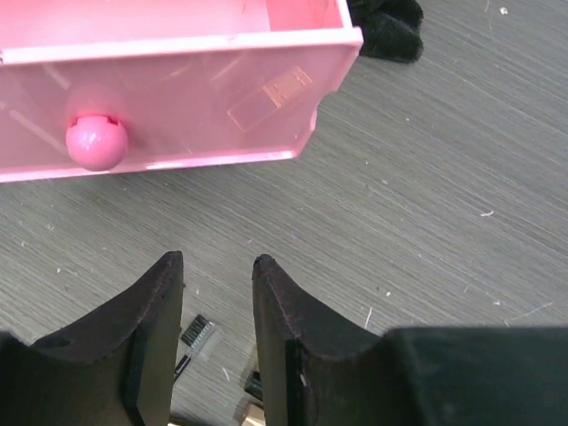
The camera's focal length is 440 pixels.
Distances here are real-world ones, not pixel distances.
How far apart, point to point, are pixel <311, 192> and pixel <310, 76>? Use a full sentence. The straight-line distance between pixel <311, 192> and pixel <310, 76> is 0.232 m.
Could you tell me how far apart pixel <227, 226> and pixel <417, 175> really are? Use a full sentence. Pixel <227, 226> and pixel <417, 175> are 0.165 m apart.
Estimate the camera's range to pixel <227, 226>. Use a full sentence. Pixel <227, 226> lies at roughly 0.335 m from the camera.
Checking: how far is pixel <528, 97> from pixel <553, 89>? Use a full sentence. distance from pixel <528, 97> to pixel <553, 89> is roughly 0.027 m
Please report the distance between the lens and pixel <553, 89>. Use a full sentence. Pixel <553, 89> has a depth from the camera of 0.427 m.
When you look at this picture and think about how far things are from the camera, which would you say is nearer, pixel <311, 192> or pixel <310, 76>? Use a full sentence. Between pixel <311, 192> and pixel <310, 76>, the one more in the foreground is pixel <310, 76>.
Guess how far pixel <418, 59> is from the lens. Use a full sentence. From the viewpoint of this photo, pixel <418, 59> is 0.410 m away.
